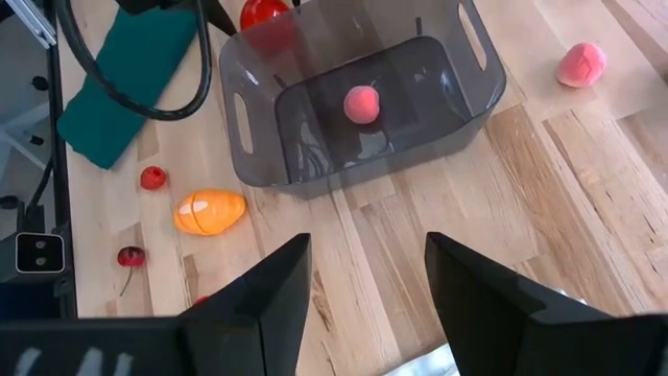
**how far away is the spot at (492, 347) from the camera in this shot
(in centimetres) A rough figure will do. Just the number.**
7

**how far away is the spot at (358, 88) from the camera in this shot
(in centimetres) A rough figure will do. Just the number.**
30

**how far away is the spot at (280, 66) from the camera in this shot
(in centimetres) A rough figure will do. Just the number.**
32

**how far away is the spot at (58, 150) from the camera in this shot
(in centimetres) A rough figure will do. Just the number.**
42

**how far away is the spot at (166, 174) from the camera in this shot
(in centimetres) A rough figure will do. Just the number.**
37

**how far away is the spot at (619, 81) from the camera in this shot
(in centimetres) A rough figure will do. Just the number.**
27

